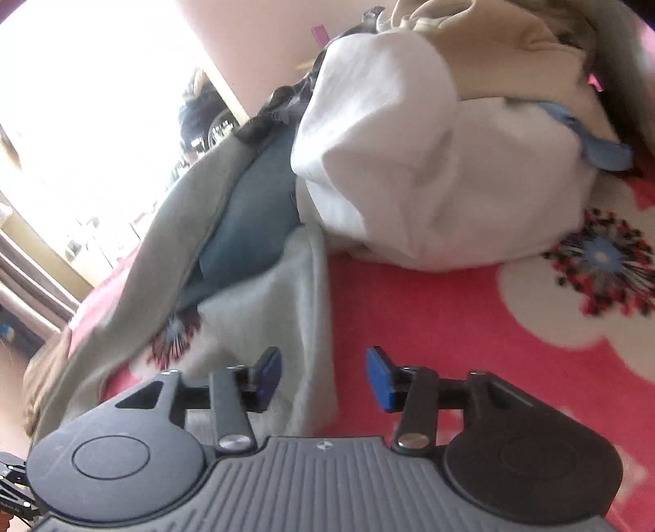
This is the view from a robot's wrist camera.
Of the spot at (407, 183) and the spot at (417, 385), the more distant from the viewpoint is the spot at (407, 183).
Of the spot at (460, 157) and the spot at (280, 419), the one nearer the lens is the spot at (460, 157).
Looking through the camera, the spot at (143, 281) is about 0.410 m away.
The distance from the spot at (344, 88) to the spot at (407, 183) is 0.081 m.
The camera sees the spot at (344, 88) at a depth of 0.183 m.
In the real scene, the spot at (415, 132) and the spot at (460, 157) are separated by 0.037 m, point to point.
